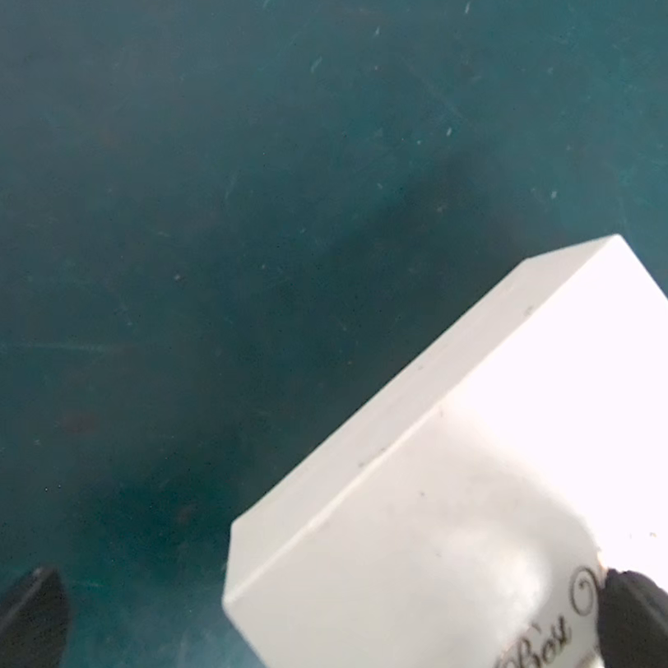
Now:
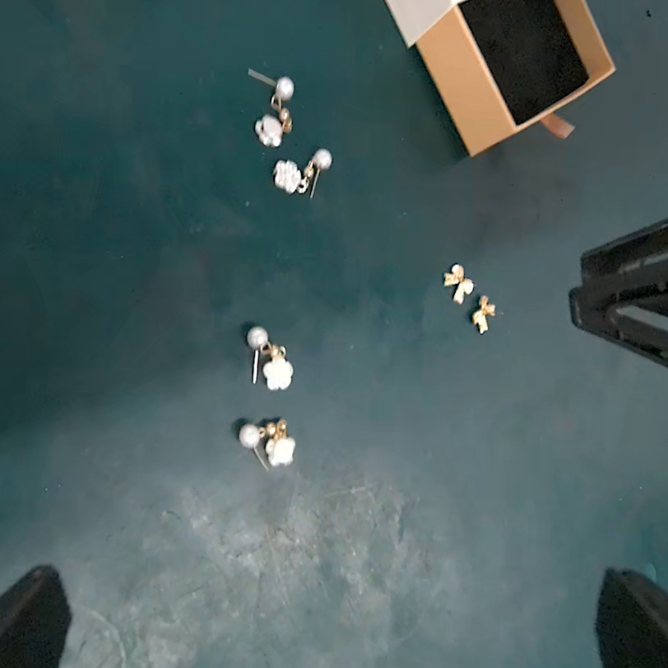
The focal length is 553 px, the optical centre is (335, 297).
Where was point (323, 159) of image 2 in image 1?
out of view
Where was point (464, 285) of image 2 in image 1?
out of view
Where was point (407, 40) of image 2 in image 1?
out of view
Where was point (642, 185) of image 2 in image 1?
out of view
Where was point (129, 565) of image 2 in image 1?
out of view
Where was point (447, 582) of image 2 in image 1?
out of view
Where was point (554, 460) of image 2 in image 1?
out of view
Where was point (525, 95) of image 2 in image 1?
out of view
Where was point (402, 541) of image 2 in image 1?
out of view
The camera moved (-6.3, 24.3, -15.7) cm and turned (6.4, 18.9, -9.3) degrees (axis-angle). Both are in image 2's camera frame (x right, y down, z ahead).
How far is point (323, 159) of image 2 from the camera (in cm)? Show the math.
Match in image 1: out of view, so can't triangulate
Depth by eye ≈ 23.4 cm
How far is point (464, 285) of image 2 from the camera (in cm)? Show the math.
Match in image 1: out of view, so can't triangulate
Depth by eye ≈ 26.2 cm
